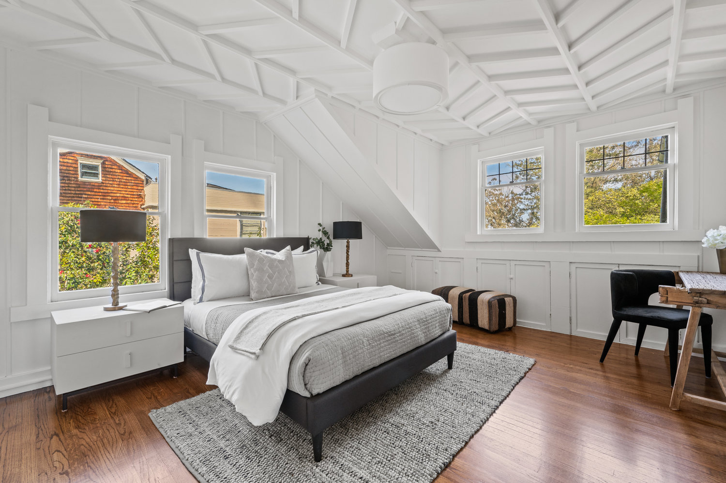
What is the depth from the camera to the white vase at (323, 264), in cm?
445.3
